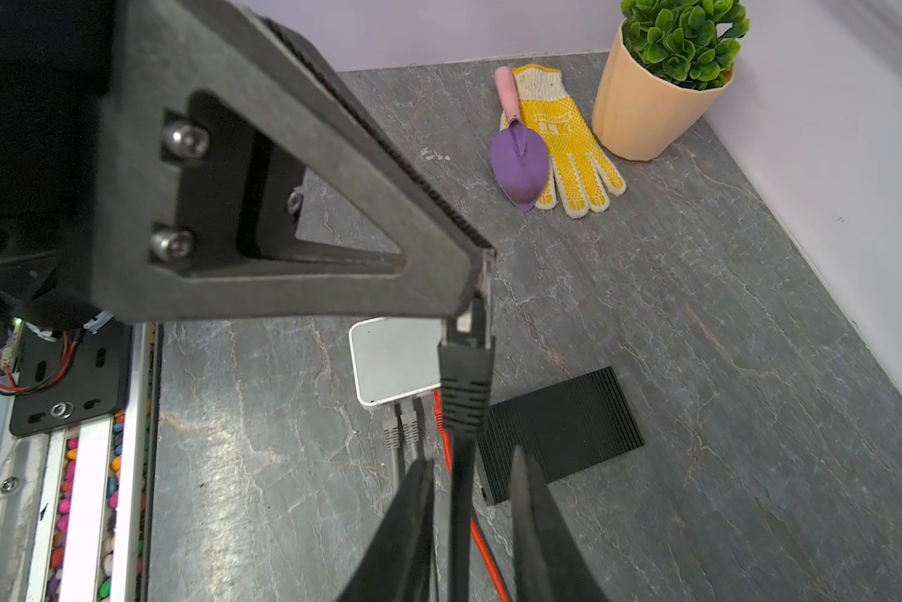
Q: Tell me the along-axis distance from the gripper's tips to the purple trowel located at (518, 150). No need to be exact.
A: Roughly 41 cm.
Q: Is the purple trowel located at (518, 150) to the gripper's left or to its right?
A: The purple trowel located at (518, 150)? right.
